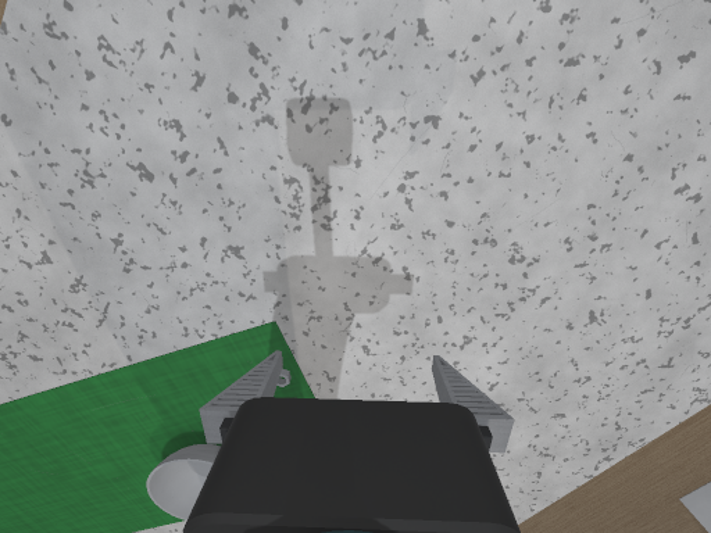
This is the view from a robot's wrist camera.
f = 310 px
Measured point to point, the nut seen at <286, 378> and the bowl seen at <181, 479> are 20.6 cm apart.
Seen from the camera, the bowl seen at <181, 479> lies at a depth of 37.9 cm.
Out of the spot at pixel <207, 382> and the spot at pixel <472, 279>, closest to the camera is the spot at pixel <472, 279>.
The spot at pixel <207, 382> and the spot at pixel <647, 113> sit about 46.1 cm from each other.
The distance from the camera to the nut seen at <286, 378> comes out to 32.5 cm.
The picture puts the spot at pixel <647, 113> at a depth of 23.8 cm.
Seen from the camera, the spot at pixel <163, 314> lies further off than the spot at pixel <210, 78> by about 7.8 cm.
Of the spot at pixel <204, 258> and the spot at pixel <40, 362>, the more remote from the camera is the spot at pixel <40, 362>.
